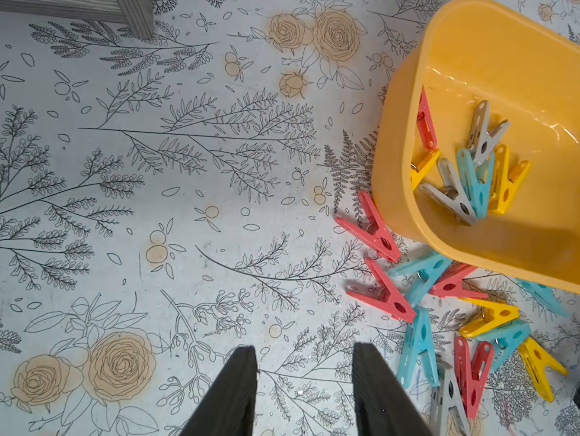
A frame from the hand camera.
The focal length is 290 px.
A point one quarter of the way from the red clothespin at (377,239) toward the yellow clothespin at (507,179) lies on which side of the red clothespin at (377,239), left or right?
Right.

Which of the gripper's sides, right or left, faces the yellow clothespin at (507,179) from the wrist camera's view?
Right.

I want a half-size crop that excludes the teal clothespin at (418,347). Which half do I discard, left or right?
Right.

